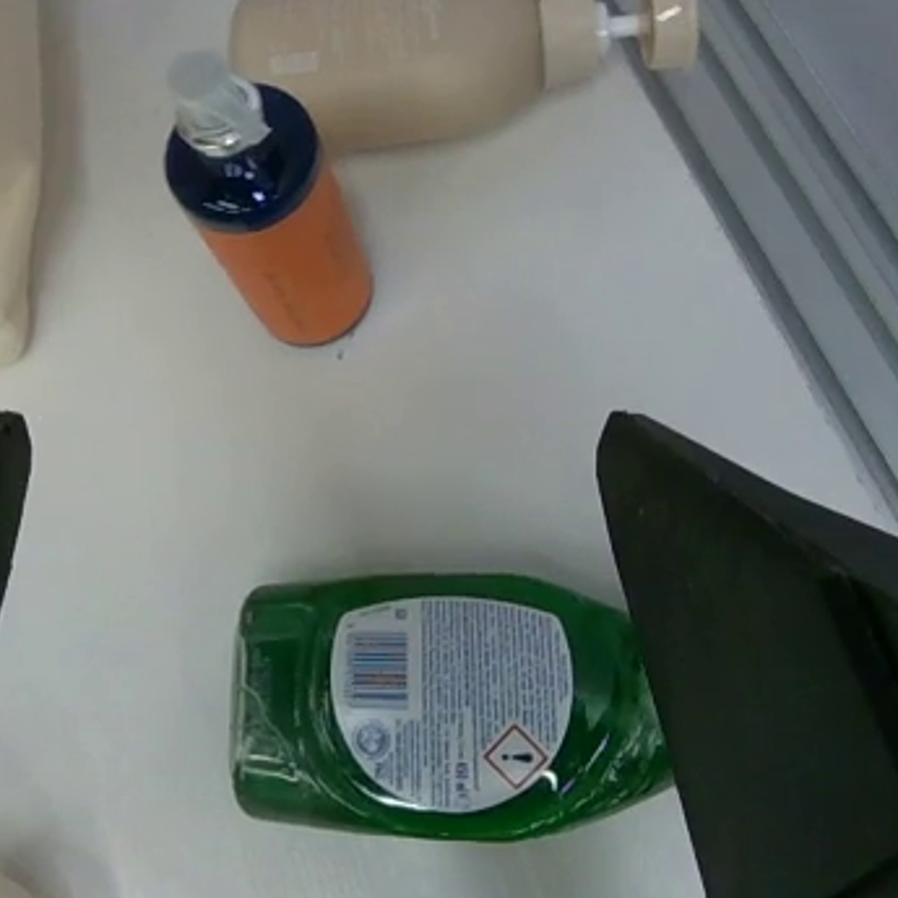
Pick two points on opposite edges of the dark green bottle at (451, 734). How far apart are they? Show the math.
Real size: about 8.9 cm
Edge pixels: (451, 576), (451, 839)
Size in the image = 839 - 576 = 263 px
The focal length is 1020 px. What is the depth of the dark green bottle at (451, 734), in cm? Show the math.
Distance from the camera = focal length * real size / size in the image = 1020 * 8.9 / 263 = 34.5 cm
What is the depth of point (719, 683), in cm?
10.6
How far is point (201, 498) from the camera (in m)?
0.449
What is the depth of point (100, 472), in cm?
46.3
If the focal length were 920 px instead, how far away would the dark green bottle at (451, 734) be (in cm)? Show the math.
Distance from the camera = focal length * real size / size in the image = 920 * 8.9 / 263 = 31.1 cm
